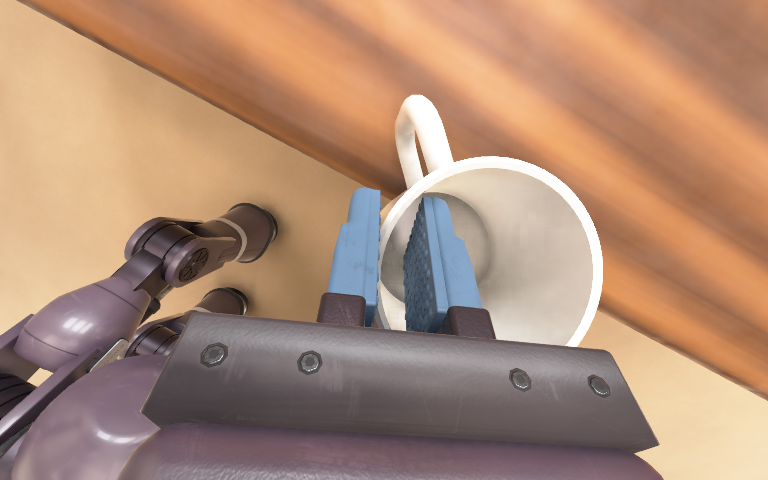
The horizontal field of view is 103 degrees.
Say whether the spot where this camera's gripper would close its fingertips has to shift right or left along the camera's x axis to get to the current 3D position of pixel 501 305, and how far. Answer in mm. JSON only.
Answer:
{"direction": "right", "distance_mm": 61}

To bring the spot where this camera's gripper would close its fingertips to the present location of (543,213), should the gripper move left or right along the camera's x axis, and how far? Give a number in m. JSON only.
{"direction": "right", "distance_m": 0.066}

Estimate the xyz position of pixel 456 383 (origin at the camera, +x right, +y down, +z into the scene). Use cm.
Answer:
(1.4, 2.9, 6.1)

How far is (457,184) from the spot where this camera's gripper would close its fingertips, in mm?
50

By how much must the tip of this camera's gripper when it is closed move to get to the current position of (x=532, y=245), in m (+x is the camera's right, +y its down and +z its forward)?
(0.071, 0.008, 0.025)

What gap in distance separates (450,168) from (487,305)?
104 mm

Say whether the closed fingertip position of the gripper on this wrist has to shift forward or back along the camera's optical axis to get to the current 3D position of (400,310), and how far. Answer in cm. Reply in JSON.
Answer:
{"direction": "forward", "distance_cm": 4.7}

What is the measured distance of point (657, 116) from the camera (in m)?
0.17

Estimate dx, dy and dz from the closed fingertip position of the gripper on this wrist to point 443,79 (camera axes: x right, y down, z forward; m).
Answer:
(0.030, -0.086, 0.044)

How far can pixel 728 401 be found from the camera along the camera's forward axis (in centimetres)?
83.7

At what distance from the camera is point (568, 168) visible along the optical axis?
7.48 inches

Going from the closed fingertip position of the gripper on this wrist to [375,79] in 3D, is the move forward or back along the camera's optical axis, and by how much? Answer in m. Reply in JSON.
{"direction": "forward", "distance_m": 0.048}

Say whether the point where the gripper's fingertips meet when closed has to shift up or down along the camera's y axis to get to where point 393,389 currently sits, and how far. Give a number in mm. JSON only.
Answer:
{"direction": "down", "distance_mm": 33}

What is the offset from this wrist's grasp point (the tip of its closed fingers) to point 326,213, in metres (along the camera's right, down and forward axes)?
(-0.136, -0.056, 0.579)

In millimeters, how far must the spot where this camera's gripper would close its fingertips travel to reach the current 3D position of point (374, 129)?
89

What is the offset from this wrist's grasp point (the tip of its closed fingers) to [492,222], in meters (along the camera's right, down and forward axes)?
(0.063, -0.006, 0.060)

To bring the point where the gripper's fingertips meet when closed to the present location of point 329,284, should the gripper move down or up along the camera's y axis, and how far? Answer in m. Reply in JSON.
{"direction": "down", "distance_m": 0.017}

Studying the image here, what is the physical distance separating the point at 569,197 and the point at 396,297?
12.1 centimetres

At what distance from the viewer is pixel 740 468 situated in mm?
956

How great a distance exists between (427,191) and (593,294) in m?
0.10
